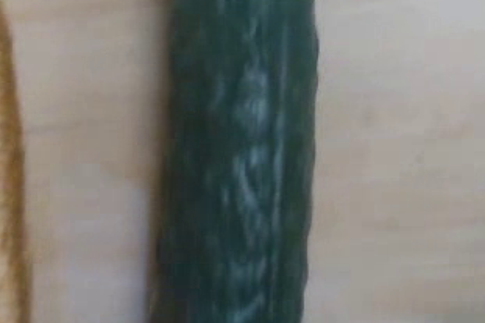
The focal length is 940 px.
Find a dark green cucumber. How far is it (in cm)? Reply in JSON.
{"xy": [244, 38], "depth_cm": 23.3}
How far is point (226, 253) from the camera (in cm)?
22.2
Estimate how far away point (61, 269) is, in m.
0.259
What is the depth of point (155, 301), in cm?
23.2
